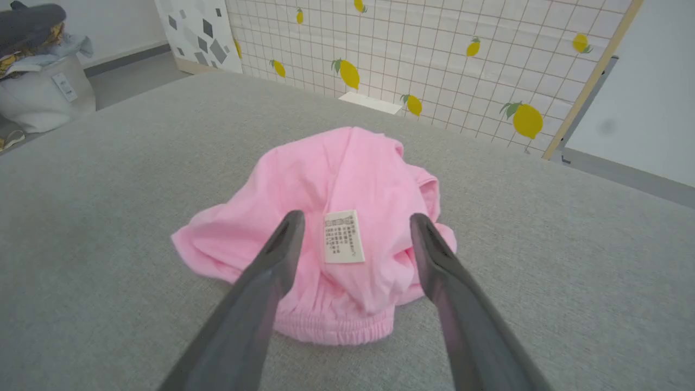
estimated width of the label	2.0 centimeters
the garment depth value	14.8 centimeters
true distance the garment to the label	1.3 centimeters
camera range to the label	14.3 centimeters
